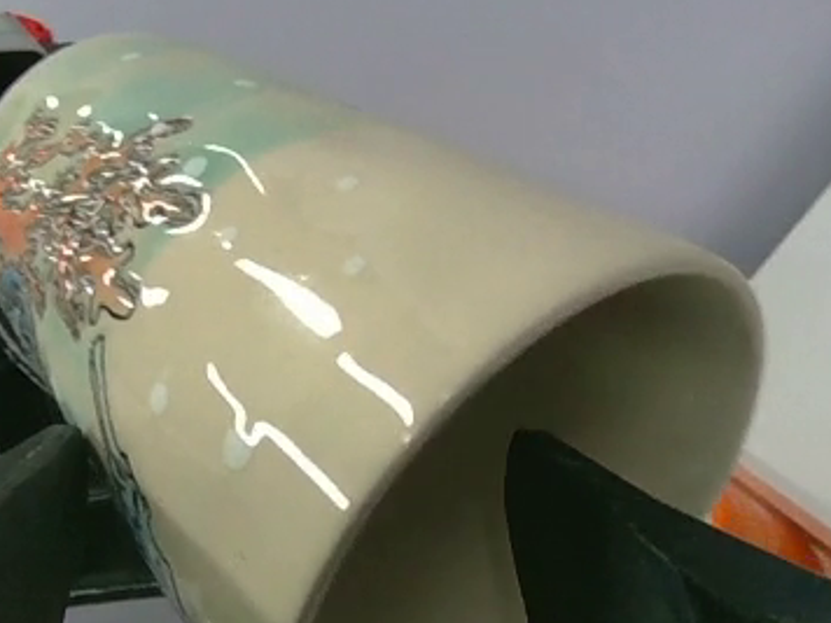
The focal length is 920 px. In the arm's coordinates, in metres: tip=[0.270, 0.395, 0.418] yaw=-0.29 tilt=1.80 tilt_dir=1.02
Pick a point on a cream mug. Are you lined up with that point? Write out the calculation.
Cream mug: at (297, 313)
Going straight down, the gripper lands at: (296, 448)
Error right in the picture ≈ 0.027 m
Error up in the picture ≈ -0.019 m, after correcting for the viewing angle (in raw pixels, the point is above the landing spot)
Picture right, in the arm's axes = (cos(yaw), sin(yaw)) = (cos(-0.29), sin(-0.29)) = (0.958, -0.286)
Picture up, in the arm's axes = (-sin(yaw), cos(yaw)) = (0.286, 0.958)
Move = error right · picture right + error up · picture up = 0.027 · (0.958, -0.286) + (-0.019) · (0.286, 0.958) = (0.020, -0.026) m
Target = tip + move = (0.270, 0.395) + (0.020, -0.026) = (0.290, 0.369) m
Length of the move = √(0.020² + (-0.026)²) = 0.033 m
Lined up (within 0.02 m)? 0.033 ≥ 0.02, so no
